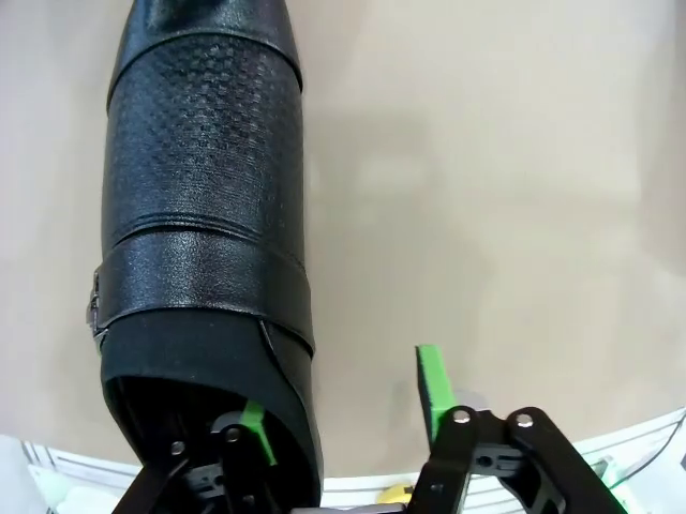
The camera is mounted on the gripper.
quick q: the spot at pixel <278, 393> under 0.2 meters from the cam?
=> yep
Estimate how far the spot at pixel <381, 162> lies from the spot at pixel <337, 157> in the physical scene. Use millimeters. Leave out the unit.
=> 20
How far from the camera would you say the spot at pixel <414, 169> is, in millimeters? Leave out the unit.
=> 177
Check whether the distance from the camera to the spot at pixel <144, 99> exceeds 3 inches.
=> yep
